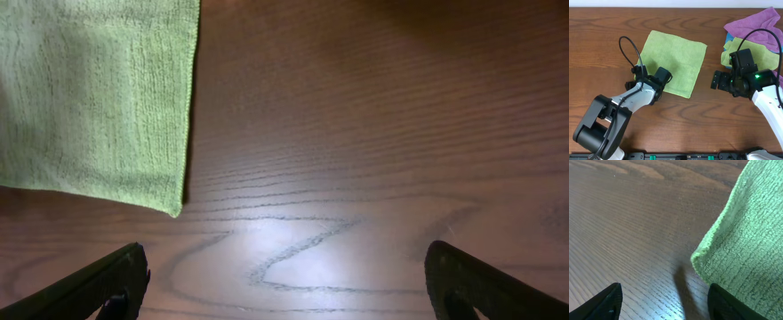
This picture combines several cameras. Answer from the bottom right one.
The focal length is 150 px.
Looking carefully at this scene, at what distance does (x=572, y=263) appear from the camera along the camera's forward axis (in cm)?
19.2

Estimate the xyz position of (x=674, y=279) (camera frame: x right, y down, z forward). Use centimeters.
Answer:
(-0.1, 3.6, 13.1)

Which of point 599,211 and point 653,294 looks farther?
point 599,211

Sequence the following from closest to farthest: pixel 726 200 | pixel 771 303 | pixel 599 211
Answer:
pixel 771 303
pixel 726 200
pixel 599 211

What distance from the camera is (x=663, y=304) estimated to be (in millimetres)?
129

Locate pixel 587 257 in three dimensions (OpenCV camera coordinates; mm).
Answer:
(-118, 23, 182)

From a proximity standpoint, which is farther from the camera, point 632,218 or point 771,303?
point 632,218

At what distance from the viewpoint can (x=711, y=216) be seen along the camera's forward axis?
132mm

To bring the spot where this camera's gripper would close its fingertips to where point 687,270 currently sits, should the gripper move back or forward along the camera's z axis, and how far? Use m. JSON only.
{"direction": "forward", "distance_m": 0.033}

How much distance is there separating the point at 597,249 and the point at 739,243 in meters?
0.16

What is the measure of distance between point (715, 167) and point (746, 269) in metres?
0.10

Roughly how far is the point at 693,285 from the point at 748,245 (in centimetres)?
5.4

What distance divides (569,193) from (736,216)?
27.0 cm

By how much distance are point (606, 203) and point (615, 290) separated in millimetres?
149

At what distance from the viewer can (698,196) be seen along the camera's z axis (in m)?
0.14

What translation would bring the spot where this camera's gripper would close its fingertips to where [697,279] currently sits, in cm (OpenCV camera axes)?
(2.6, -0.1, 2.9)

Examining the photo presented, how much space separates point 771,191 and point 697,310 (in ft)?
0.36

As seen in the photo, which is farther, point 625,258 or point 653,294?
point 625,258

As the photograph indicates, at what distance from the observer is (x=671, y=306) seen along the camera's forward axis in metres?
0.13

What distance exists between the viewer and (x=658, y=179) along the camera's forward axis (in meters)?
0.17

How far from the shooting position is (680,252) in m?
0.14

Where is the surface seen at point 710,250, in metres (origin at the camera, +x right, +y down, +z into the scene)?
(0.028, 0.009, 0.122)

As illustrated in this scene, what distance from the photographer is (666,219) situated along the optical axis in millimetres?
149

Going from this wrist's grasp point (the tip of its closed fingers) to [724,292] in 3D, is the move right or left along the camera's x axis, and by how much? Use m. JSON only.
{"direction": "right", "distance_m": 0.036}

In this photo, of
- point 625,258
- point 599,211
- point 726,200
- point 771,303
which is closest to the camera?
point 771,303

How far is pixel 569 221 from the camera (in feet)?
0.71

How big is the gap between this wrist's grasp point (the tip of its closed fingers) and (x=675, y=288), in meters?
0.04
